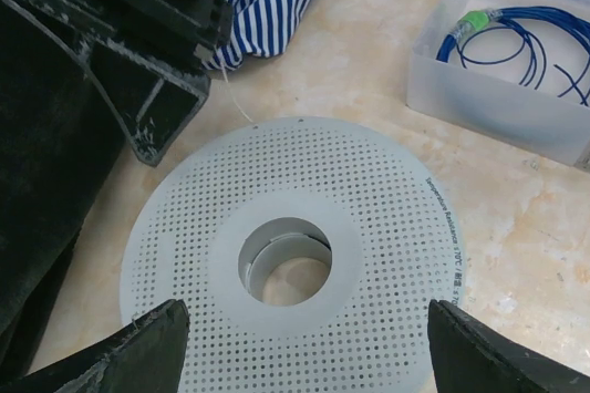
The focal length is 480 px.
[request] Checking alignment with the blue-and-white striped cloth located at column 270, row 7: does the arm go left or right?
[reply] Left for the blue-and-white striped cloth located at column 270, row 7.
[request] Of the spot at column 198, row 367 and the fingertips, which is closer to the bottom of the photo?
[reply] The spot at column 198, row 367 is nearer the bottom of the photo than the fingertips.
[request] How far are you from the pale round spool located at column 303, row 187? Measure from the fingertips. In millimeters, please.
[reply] 151 millimeters in a straight line.
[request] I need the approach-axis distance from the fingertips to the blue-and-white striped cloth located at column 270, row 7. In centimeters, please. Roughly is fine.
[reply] The blue-and-white striped cloth located at column 270, row 7 is 34 centimeters ahead.
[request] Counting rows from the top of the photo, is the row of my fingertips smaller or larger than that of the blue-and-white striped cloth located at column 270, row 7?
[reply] The row number is larger for the fingertips.
